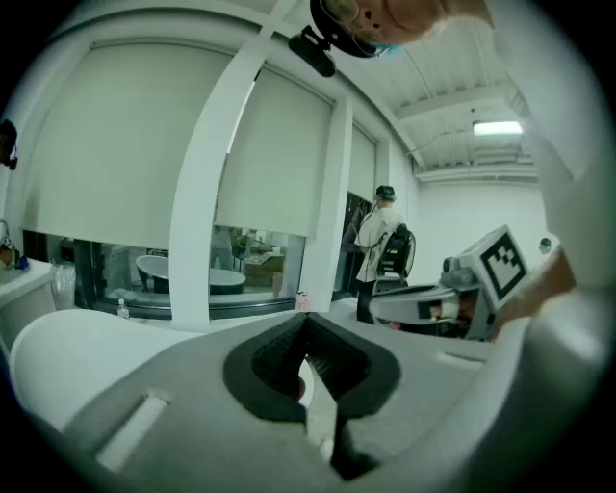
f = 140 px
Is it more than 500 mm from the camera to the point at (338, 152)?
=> yes
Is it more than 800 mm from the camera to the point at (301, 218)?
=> yes
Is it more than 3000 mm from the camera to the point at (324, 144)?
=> no
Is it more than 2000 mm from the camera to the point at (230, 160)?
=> no
